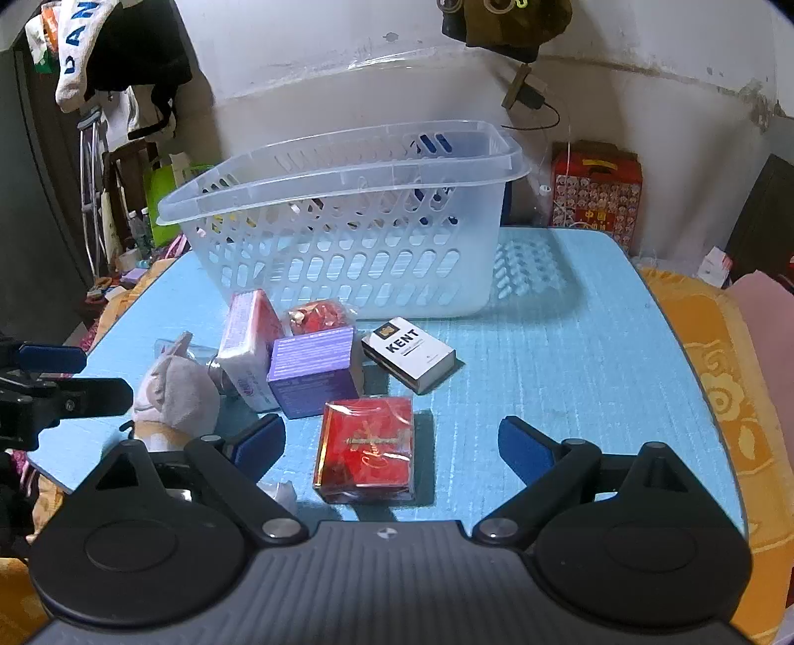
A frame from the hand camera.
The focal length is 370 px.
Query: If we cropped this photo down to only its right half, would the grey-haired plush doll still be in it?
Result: No.
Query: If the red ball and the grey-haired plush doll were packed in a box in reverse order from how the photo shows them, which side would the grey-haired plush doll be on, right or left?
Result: Right.
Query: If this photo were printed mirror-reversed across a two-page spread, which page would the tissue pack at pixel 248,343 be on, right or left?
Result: Right.
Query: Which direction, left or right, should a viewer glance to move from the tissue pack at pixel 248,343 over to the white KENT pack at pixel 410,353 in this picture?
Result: Right.
